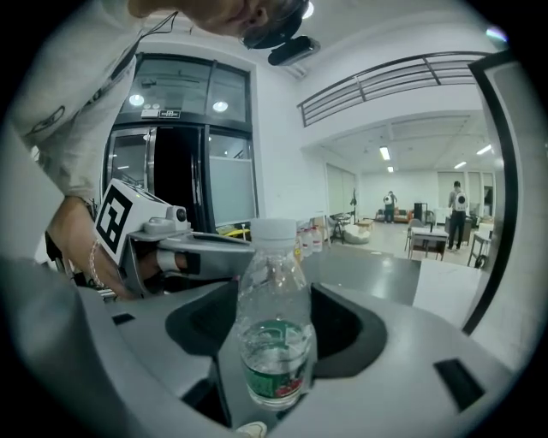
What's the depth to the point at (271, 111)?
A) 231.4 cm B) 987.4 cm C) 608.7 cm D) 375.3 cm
A

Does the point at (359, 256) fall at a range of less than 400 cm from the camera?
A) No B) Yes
B

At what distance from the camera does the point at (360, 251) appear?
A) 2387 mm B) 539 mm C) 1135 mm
A

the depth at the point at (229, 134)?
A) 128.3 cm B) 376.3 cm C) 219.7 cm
C

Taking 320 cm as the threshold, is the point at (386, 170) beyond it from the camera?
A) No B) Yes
B

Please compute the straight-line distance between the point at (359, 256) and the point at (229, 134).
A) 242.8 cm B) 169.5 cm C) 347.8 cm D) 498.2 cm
C

